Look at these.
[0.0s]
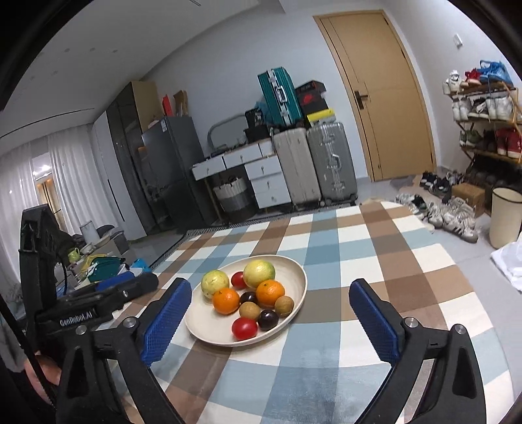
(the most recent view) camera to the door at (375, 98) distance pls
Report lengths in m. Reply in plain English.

I'd estimate 1.67 meters.

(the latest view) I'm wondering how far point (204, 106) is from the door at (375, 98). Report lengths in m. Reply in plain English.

Straight line: 2.09 meters.

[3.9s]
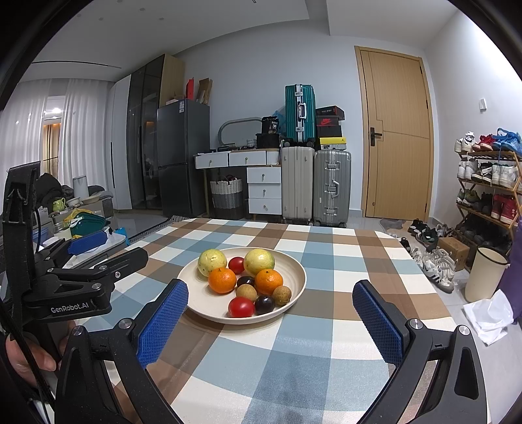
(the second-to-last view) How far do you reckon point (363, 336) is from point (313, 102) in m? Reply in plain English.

Looks like 1.93 meters.

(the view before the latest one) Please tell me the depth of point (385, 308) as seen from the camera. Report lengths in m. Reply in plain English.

0.08 meters.

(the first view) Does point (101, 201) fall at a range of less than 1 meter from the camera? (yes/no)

No

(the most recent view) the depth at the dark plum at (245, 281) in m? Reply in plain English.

Estimated at 0.28 meters.

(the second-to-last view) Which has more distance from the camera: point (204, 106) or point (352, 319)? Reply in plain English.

My answer is point (204, 106).

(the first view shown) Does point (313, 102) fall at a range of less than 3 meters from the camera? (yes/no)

Yes

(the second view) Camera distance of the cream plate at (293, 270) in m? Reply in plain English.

0.33 meters from the camera.

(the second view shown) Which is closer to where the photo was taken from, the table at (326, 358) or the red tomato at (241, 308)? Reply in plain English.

Should be the table.

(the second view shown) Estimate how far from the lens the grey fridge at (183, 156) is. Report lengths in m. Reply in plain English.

I'd estimate 2.04 meters.

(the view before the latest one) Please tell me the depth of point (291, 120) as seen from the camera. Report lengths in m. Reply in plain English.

Point (291, 120) sits about 1.65 meters away.

